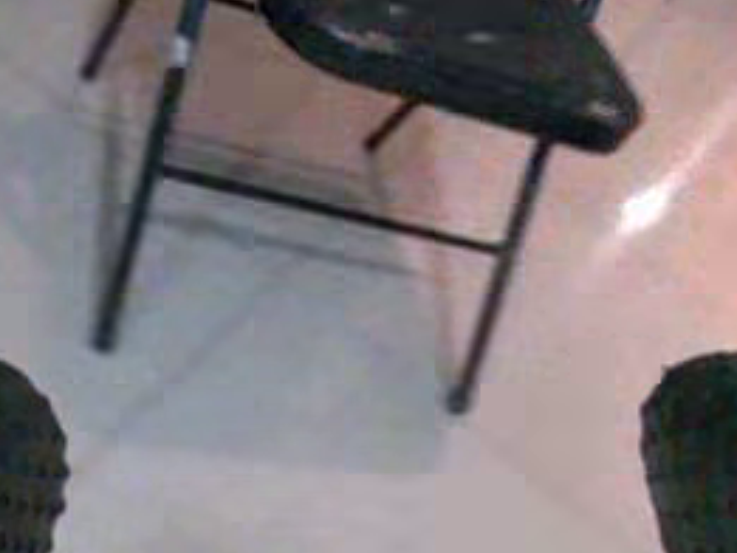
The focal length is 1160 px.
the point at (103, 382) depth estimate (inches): 38.1
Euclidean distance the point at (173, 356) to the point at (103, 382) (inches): 3.1
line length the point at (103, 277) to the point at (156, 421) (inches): 6.3
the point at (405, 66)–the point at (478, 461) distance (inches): 17.0
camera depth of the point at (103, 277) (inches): 41.1
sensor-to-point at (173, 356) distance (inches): 40.3
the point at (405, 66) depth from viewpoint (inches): 33.8
